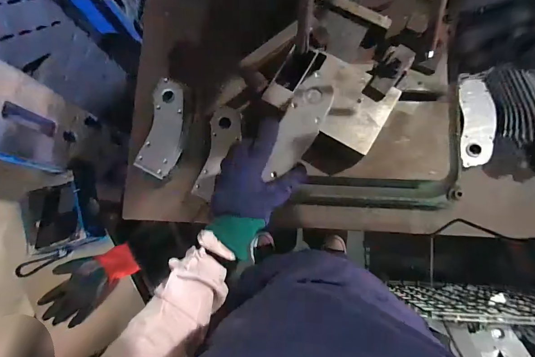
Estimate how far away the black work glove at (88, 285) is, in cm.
72.1
